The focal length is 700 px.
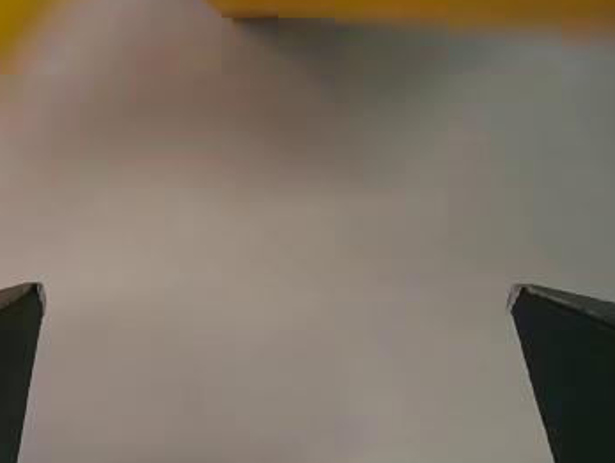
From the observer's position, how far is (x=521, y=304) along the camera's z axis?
0.339 feet

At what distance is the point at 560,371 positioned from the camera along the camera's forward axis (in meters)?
0.094

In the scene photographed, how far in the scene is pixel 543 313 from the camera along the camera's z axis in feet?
0.321

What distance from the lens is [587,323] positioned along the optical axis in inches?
3.42

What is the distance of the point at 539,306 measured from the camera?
0.098 m

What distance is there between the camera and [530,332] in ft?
0.332

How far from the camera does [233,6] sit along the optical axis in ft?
0.723
